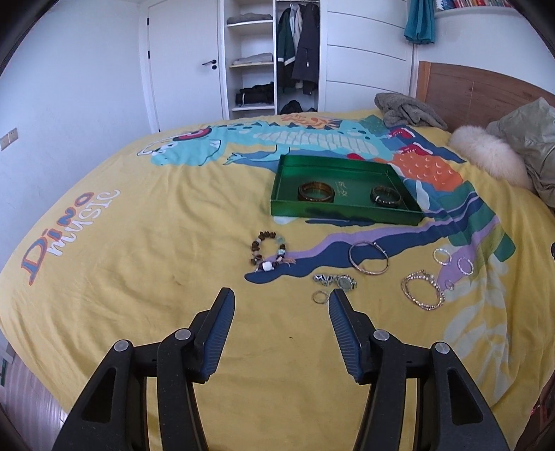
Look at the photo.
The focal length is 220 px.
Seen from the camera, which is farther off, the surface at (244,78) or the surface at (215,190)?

surface at (244,78)

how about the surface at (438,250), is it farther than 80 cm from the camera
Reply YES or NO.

NO.

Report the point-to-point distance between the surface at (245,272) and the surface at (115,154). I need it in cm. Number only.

112.7

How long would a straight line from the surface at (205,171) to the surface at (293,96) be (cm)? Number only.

153.0

